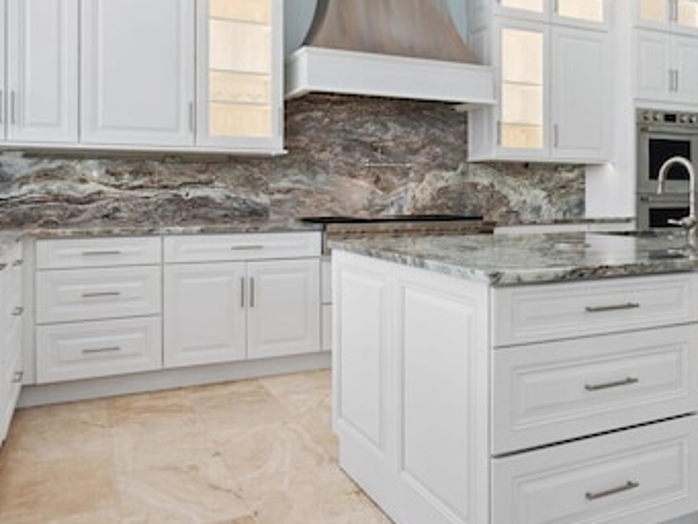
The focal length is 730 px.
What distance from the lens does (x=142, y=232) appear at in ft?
12.7

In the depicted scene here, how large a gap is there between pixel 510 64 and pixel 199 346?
9.03ft

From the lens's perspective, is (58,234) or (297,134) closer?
(58,234)

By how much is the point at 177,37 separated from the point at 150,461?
2205mm

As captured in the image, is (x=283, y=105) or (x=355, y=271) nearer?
(x=355, y=271)

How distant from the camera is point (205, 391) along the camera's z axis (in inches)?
157

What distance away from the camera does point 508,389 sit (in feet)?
5.81

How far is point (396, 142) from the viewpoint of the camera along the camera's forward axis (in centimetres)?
491

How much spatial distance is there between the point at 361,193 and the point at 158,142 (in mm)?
1364

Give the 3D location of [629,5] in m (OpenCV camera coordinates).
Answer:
(2.05, -1.89, 4.98)

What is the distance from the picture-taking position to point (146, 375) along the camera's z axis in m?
4.04

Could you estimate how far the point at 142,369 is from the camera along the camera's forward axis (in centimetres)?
394

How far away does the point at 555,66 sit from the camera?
491 centimetres

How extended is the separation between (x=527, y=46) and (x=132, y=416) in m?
3.39

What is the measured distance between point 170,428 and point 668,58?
429cm

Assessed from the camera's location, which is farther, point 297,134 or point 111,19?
point 297,134

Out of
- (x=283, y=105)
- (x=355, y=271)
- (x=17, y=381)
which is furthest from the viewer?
(x=283, y=105)

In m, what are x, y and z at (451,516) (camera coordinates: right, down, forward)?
(0.28, 0.67, 1.95)

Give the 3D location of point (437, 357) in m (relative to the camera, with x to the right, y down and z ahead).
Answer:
(0.24, 0.26, 1.99)

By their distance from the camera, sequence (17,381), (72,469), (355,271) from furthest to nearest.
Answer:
(17,381) > (72,469) > (355,271)

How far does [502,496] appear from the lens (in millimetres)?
1782

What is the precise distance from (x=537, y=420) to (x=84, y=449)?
2081 millimetres

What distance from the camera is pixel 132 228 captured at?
12.7 feet
